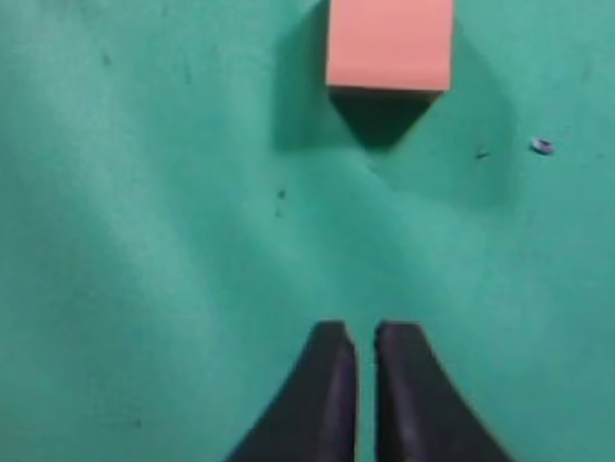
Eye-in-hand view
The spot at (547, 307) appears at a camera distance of 24.0 centimeters.
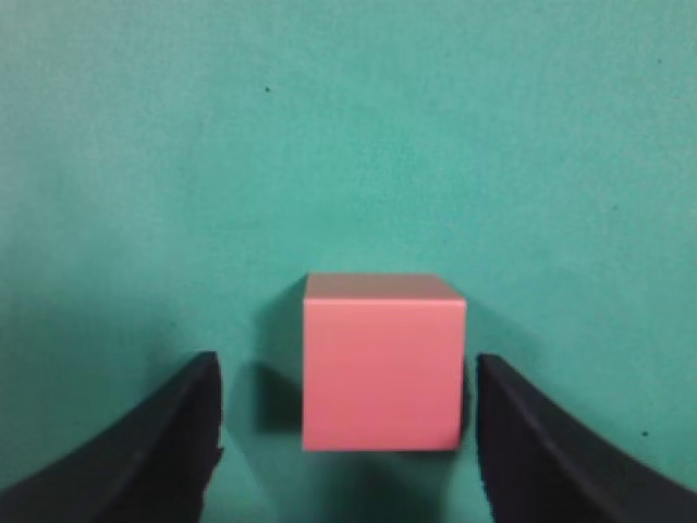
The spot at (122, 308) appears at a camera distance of 13.4 centimeters.
